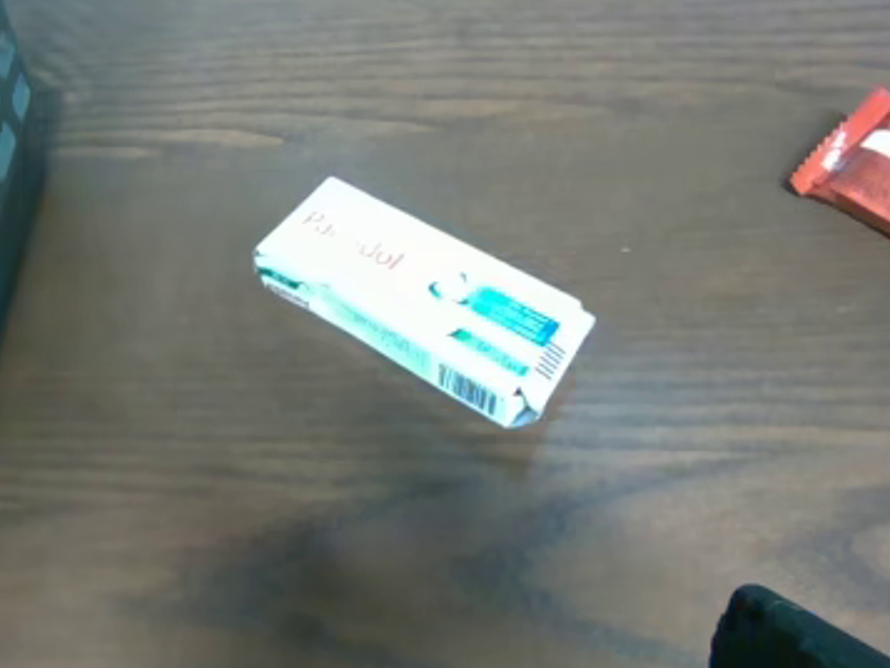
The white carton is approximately 5 centimeters in width.
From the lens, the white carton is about 30 centimeters away.
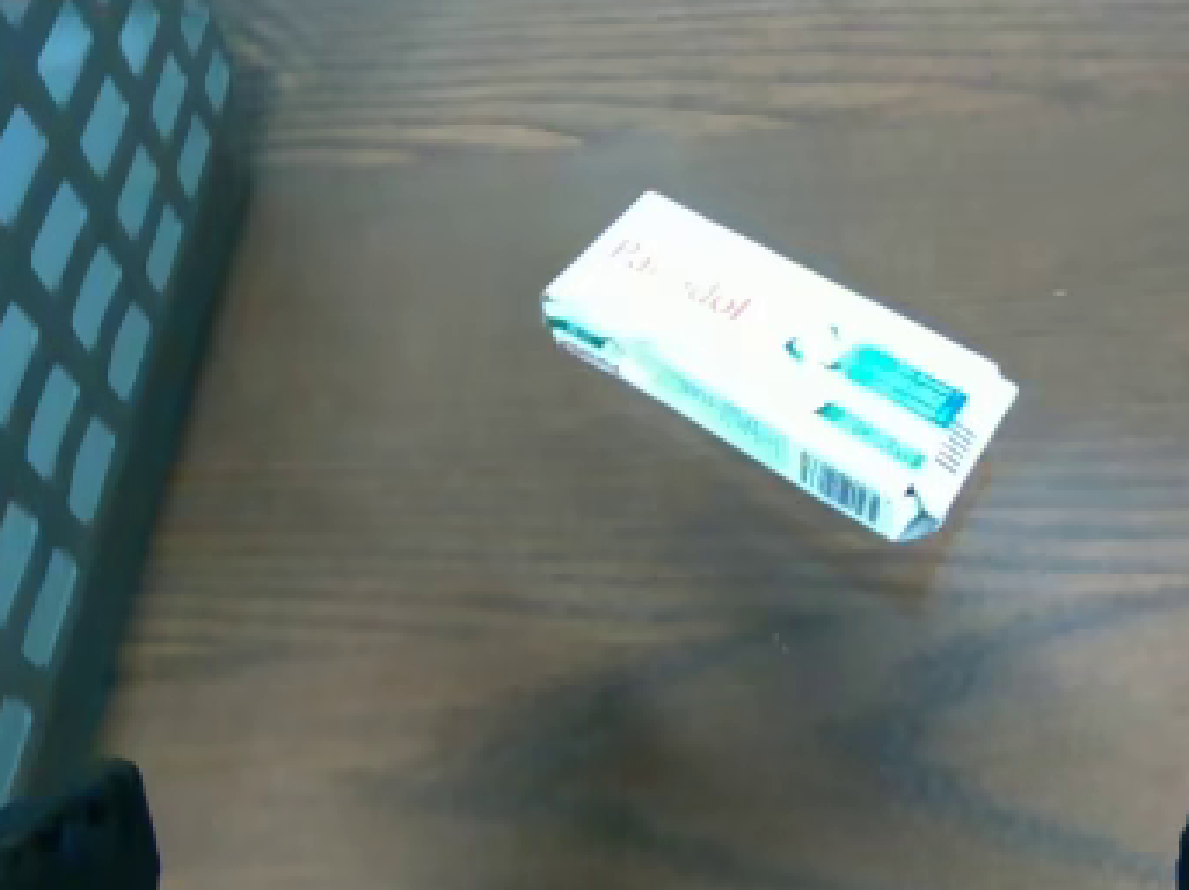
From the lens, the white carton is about 30 centimeters away.
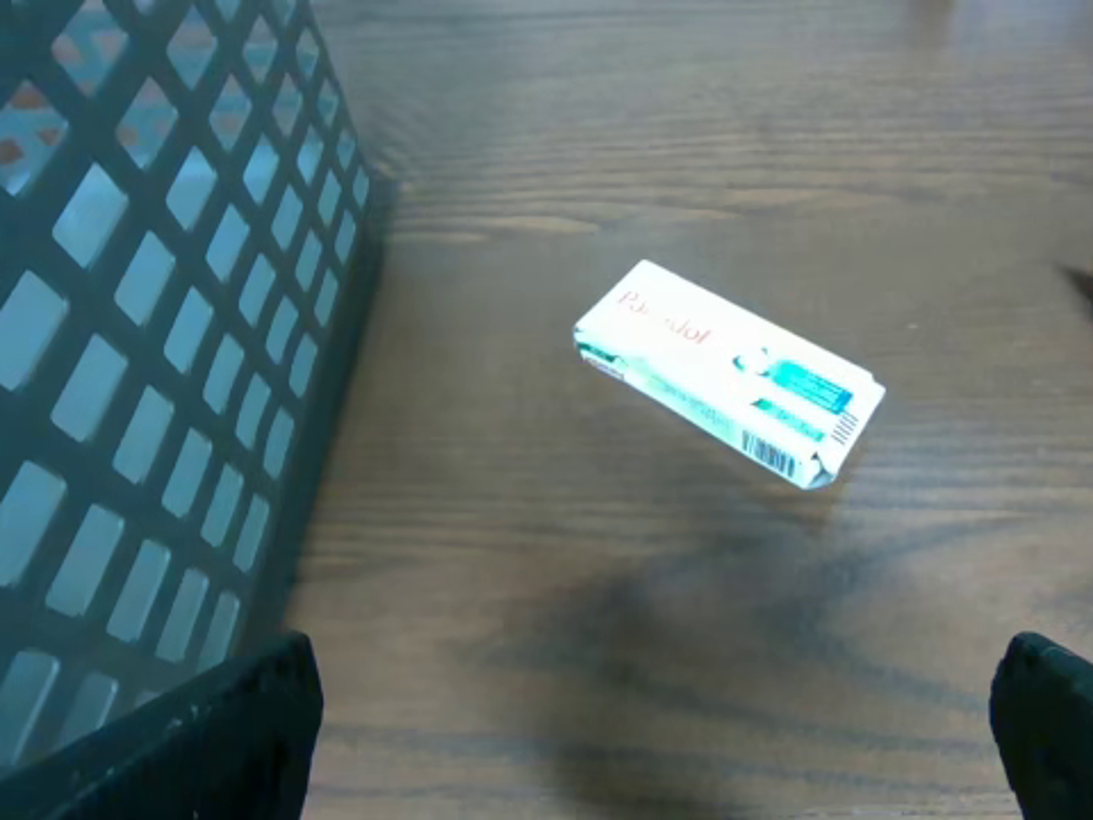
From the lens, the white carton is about 30 centimeters away.
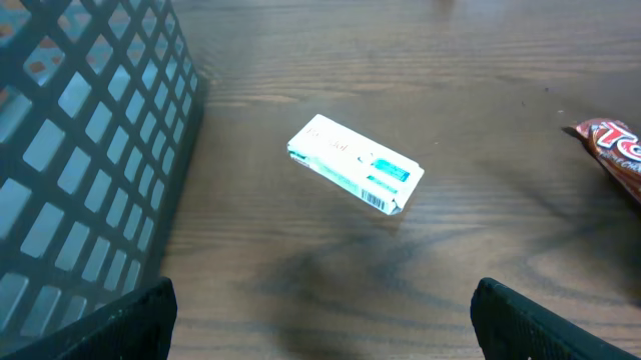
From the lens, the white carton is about 30 centimeters away.
